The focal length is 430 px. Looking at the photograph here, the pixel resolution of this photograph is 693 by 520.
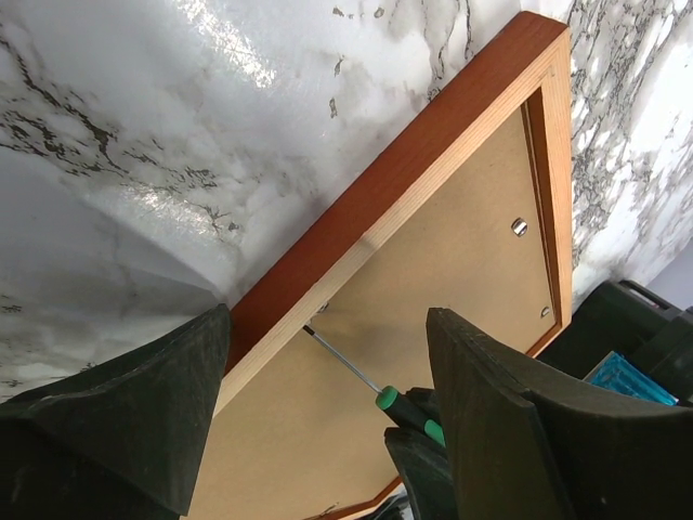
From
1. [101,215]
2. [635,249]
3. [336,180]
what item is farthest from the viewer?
[635,249]

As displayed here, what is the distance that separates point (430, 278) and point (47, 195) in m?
0.171

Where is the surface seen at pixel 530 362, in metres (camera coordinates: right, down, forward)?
(0.040, 0.022, 0.094)

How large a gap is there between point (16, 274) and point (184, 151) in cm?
5.1

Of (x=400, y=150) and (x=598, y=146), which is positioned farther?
(x=598, y=146)

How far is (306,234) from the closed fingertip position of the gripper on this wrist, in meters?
0.032

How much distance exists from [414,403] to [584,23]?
6.76 inches

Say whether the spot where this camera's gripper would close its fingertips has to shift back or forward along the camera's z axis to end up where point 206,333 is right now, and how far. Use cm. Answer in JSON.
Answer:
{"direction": "back", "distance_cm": 2.4}

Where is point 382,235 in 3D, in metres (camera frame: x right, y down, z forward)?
(0.012, -0.010, 0.151)

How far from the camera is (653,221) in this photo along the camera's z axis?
1.658 ft

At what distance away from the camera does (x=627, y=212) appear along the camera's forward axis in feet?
1.345

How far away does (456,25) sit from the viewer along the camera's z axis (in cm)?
13.5

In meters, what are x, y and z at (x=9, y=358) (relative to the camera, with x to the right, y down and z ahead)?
(-0.094, 0.026, 0.116)

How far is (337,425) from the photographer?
0.288 metres

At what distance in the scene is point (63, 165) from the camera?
0.308ft

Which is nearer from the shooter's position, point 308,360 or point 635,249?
point 308,360

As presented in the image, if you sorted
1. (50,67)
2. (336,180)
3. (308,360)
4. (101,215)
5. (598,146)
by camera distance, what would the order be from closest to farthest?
(50,67) < (101,215) < (336,180) < (308,360) < (598,146)

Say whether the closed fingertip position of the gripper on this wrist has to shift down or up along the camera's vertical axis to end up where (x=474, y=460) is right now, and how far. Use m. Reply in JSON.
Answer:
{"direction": "down", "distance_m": 0.028}

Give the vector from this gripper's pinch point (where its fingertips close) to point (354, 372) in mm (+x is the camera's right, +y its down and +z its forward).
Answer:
(9, 43, 94)

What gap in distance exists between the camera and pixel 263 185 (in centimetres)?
13.1

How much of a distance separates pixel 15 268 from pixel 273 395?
12.8 centimetres

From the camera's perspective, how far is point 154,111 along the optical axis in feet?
0.321

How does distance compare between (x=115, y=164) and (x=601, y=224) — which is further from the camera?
(x=601, y=224)

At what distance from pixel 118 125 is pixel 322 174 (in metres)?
0.064

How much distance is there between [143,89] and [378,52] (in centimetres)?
6.7

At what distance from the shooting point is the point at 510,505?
0.080m

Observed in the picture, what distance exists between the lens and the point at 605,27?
0.186 metres
